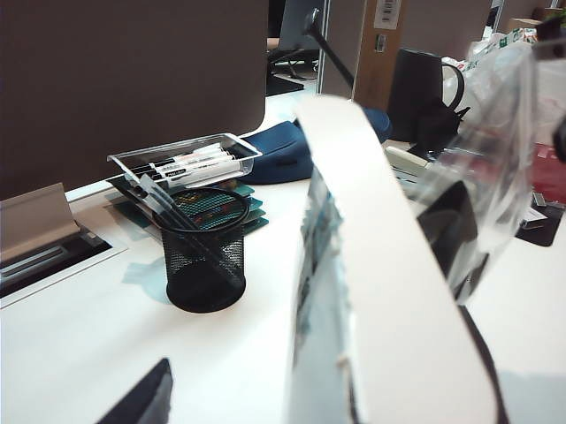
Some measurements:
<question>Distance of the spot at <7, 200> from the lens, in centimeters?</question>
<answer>46.6</answer>
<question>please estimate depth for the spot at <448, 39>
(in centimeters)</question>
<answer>139.6</answer>
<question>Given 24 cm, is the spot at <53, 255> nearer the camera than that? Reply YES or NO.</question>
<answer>NO</answer>
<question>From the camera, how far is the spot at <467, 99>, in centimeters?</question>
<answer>85.6</answer>
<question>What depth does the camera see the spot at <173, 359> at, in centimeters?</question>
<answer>35.4</answer>
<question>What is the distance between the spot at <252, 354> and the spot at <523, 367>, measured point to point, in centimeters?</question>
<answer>24.5</answer>
